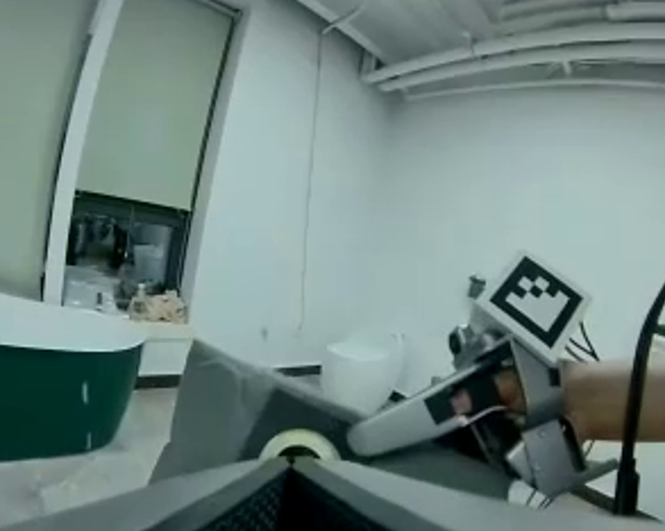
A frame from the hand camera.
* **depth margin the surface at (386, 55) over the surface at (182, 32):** 0.77 m
